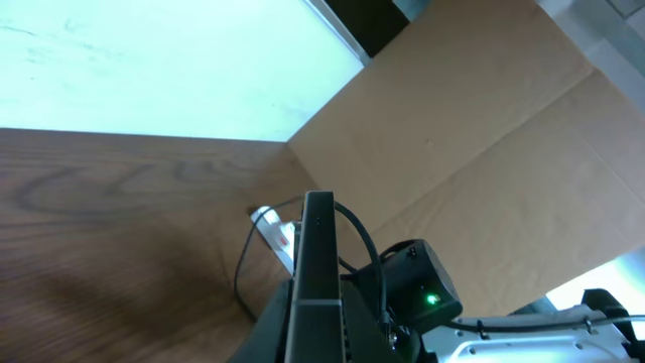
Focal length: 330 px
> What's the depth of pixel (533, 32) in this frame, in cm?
around 81.1cm
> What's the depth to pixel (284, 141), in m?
around 1.111m
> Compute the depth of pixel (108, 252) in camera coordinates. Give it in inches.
around 15.6in
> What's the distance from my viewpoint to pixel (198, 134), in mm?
around 709mm
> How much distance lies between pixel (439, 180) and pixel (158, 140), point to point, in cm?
around 72.0cm
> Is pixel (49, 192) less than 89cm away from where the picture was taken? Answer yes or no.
yes
